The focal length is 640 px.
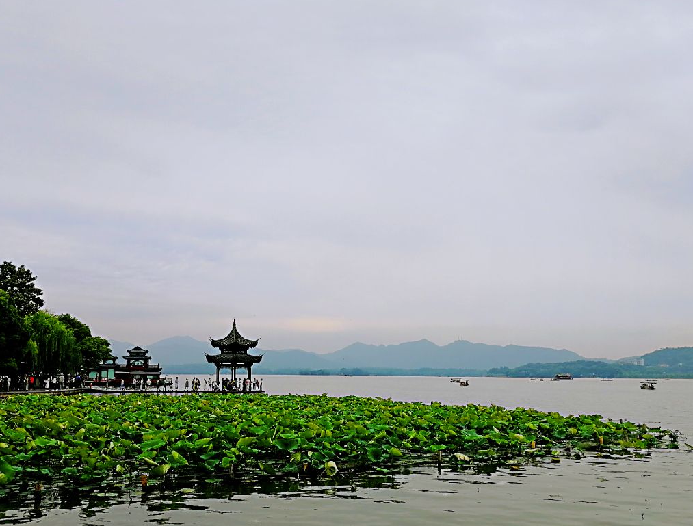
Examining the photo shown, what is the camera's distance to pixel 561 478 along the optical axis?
11.9 meters

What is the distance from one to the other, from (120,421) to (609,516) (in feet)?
30.5

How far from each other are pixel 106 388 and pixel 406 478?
168 feet

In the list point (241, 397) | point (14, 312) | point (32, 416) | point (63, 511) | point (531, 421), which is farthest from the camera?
point (14, 312)

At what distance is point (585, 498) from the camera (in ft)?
34.0

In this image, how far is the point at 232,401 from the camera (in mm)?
21116

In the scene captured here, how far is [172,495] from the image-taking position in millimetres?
9663

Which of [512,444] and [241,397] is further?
[241,397]

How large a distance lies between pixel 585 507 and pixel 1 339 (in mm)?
35331

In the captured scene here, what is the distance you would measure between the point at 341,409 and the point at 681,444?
9746mm

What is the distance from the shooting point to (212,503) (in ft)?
31.0

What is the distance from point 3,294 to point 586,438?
3409 cm

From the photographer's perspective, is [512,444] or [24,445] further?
[512,444]

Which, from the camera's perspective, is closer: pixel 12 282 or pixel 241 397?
pixel 241 397

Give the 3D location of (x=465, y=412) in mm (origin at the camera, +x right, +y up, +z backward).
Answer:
(3224, -4059, -17162)

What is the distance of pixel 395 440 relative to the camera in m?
12.8

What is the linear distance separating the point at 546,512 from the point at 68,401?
48.7ft

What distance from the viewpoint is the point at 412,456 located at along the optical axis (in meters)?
13.4

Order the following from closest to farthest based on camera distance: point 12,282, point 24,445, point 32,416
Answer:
1. point 24,445
2. point 32,416
3. point 12,282

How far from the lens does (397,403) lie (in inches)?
800

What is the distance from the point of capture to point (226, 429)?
11309 millimetres

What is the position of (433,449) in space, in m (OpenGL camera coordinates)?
(1.74, -3.73, -12.71)

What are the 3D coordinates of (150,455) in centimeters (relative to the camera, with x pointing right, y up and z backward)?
(-305, -300, -994)
